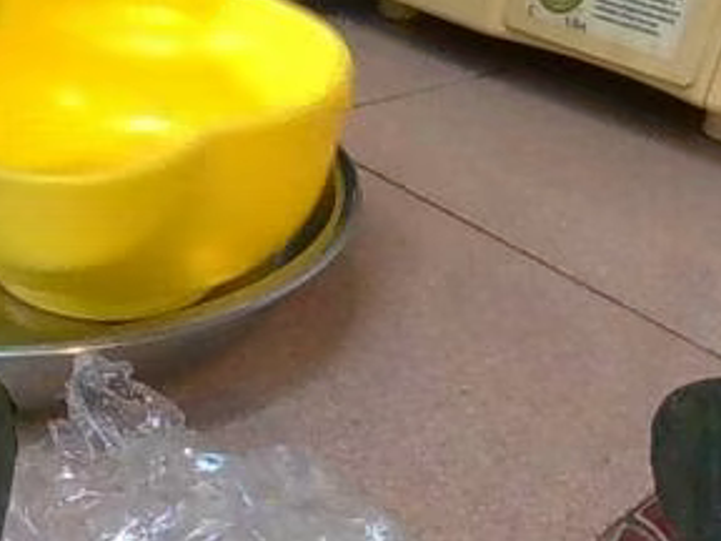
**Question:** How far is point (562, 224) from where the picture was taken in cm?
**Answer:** 31.2 cm

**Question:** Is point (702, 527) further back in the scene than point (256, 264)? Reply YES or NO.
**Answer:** NO

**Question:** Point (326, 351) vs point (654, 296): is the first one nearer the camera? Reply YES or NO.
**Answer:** YES

